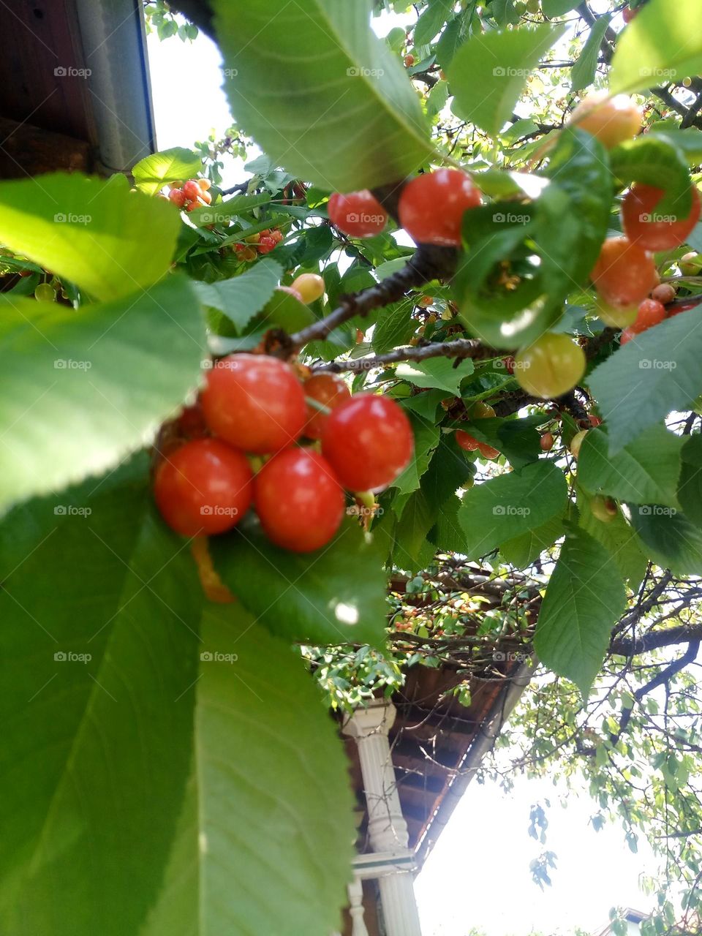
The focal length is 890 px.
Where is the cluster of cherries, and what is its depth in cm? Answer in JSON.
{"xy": [273, 457], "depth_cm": 17.8}
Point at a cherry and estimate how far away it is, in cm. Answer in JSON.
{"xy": [254, 403], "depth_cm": 16.9}
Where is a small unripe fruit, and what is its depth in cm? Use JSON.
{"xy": [550, 366], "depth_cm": 23.4}
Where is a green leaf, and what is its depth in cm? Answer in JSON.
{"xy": [308, 585], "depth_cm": 17.5}
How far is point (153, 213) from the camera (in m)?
0.179
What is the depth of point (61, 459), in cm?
12.8
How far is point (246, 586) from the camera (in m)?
0.172
